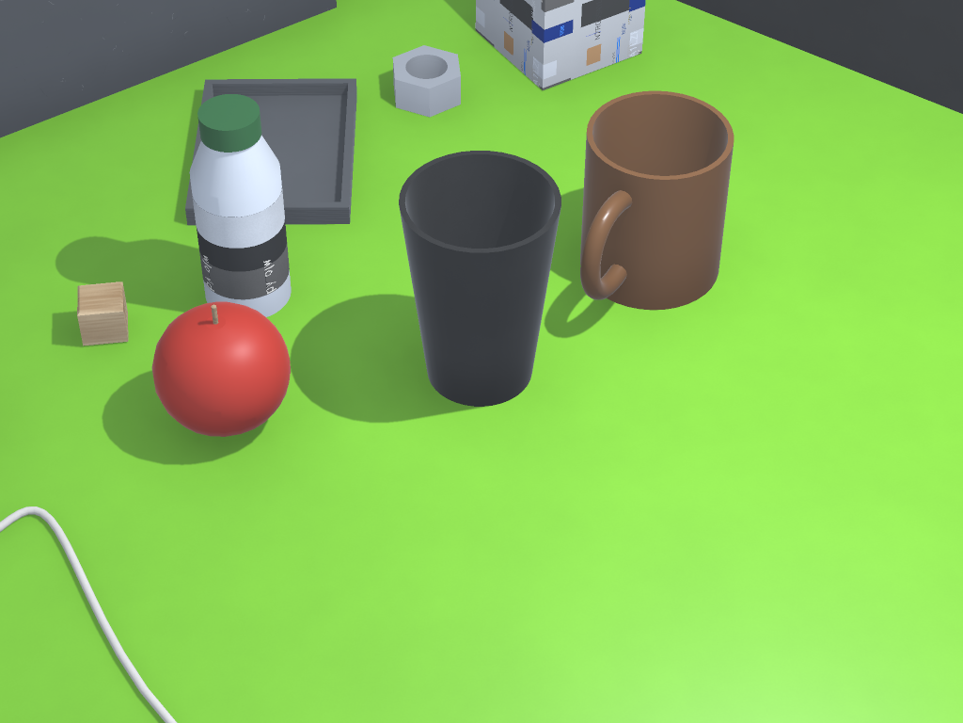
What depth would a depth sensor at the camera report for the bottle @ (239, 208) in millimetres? 939 mm
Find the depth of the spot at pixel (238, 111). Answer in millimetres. 926 mm
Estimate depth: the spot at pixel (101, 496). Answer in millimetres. 901 mm
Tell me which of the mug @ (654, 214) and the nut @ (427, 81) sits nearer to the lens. the mug
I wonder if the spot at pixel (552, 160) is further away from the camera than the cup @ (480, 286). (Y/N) Y
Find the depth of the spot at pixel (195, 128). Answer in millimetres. 1110 mm
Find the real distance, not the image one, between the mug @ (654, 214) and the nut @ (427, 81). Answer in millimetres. 215 mm
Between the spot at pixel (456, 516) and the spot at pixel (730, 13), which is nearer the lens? the spot at pixel (456, 516)
